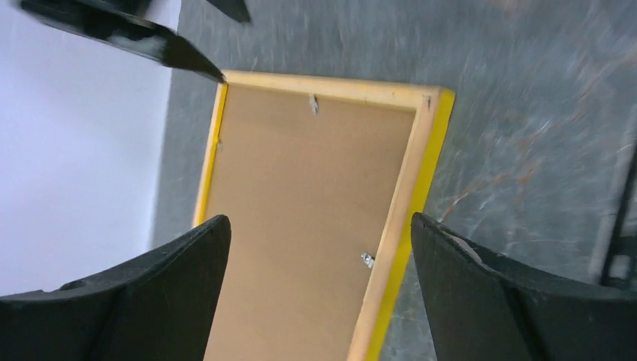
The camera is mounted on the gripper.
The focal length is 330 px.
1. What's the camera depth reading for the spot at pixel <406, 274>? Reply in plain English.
It's 238 mm away.
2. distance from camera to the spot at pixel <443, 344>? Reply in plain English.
Around 110 mm.
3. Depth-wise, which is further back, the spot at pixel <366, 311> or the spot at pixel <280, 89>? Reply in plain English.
The spot at pixel <280, 89> lies farther out.
